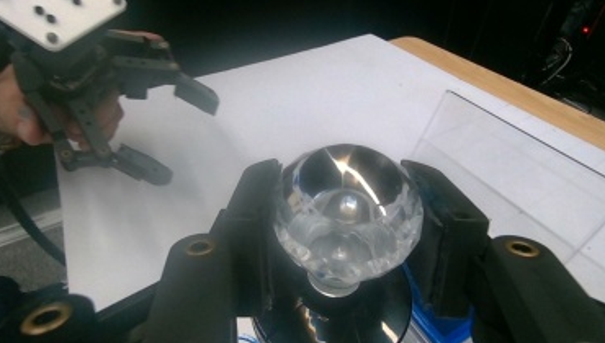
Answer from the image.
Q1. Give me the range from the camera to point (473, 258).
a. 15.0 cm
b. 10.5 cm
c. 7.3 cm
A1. c

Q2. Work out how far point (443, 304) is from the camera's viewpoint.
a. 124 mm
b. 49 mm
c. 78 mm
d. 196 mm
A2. c

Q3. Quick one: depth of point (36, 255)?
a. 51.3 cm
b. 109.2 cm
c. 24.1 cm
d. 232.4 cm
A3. b

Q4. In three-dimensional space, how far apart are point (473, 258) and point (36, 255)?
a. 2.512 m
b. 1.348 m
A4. b

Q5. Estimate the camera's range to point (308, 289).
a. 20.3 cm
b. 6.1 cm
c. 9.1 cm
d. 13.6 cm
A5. c

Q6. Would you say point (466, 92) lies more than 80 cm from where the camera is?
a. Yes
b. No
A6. b

